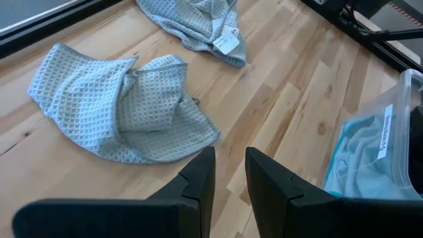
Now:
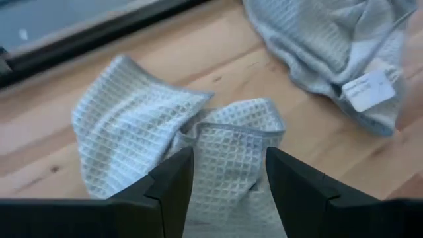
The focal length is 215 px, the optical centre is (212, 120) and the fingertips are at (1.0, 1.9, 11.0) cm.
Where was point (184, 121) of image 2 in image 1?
[126, 70]
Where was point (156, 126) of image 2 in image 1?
[107, 79]
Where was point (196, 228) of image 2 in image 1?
[153, 134]
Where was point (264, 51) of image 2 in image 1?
[162, 31]
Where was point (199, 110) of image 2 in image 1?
[133, 64]
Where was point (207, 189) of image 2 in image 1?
[154, 106]
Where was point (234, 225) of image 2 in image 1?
[176, 125]
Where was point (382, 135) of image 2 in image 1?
[241, 66]
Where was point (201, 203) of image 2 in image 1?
[153, 116]
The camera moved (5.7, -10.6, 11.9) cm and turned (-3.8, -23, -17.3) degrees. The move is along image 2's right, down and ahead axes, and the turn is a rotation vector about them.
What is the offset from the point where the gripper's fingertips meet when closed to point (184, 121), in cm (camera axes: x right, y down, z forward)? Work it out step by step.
Match in image 1: (126, 70)
Lens distortion: small
Without the rotation = (126, 70) rotated by (3.8, 23, 17.3) degrees = (234, 48)
Disparity in y = 48 - 121 = -73 px
Pixels from centre = 48 - 120 = -72 px
Depth = (focal length * move down - pixels from centre * move ahead) / disparity = (215 * (-10.6) - (-72) * 11.9) / (-73) = (-2279 - (-856.8)) / (-73) = -1422.2 / (-73) = 19.5 cm
Right of the camera = (x - centre x) * depth / focal length = (184 - 212) * 19.5 / 215 = -2.5 cm
Down from the camera = (y - centre y) * depth / focal length = (121 - 120) * 19.5 / 215 = 0.1 cm
From the fingertips = (right, down, depth) - fingertips = (-2.5, 0.1, 19.5) - (1.0, 1.9, 11.0) = (-3.5, -1.8, 8.5) cm
Would closing now pinch that exact spot? no
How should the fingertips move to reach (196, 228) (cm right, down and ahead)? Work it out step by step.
Match in image 1: (153, 134)
Lens distortion: small
Without the rotation = (153, 134) rotated by (3.8, 23, 17.3) degrees = (240, 115)
Disparity in y = 115 - 228 = -113 px
Pixels from centre = 115 - 120 = -5 px
Depth = (focal length * move down - pixels from centre * move ahead) / disparity = (215 * (-10.6) - (-5) * 11.9) / (-113) = (-2279 - (-59.5)) / (-113) = -2219.5 / (-113) = 19.6 cm
Right of the camera = (x - centre x) * depth / focal length = (196 - 212) * 19.6 / 215 = -1.5 cm
Down from the camera = (y - centre y) * depth / focal length = (228 - 120) * 19.6 / 215 = 9.8 cm
From the fingertips = (right, down, depth) - fingertips = (-1.5, 9.8, 19.6) - (1.0, 1.9, 11.0) = (-2.5, 7.9, 8.6) cm
Would closing now pinch that exact spot? no
